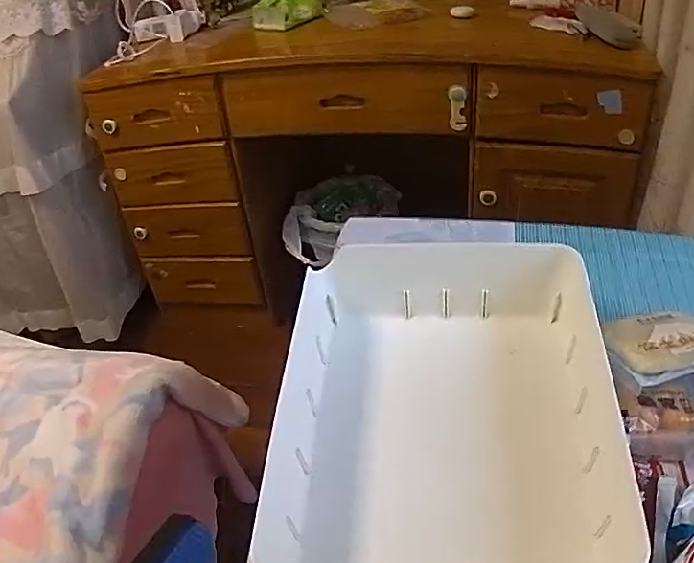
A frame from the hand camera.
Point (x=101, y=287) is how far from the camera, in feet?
4.8 feet

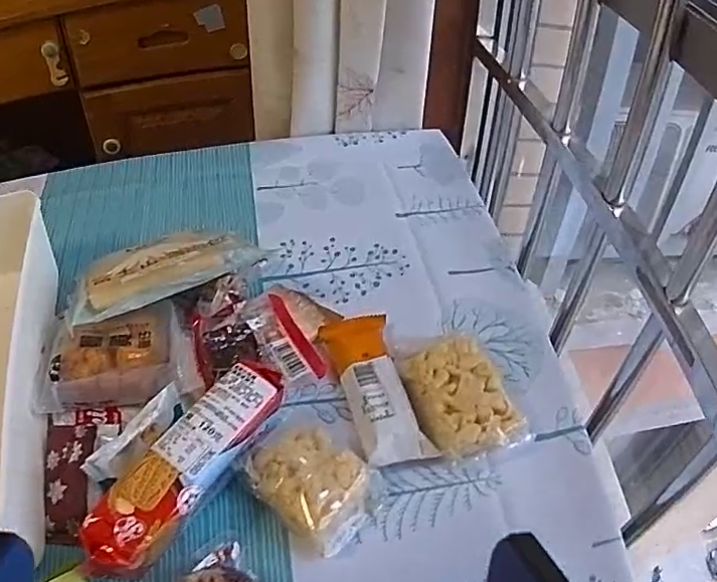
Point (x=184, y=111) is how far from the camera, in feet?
3.5 feet

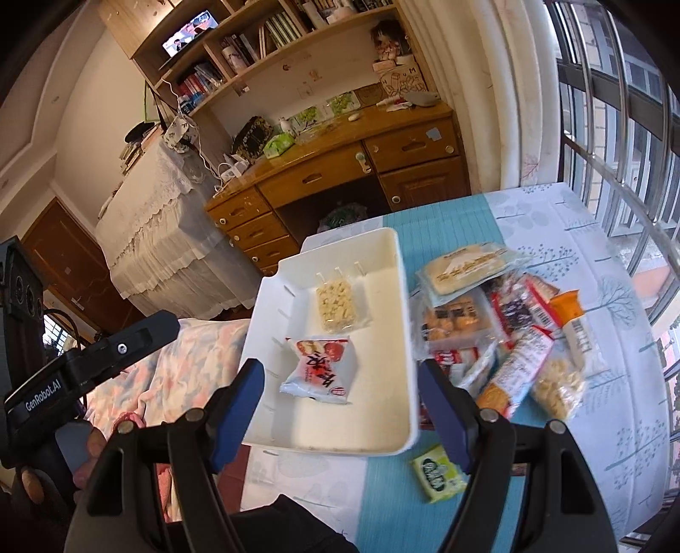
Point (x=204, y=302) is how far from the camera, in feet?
5.3 feet

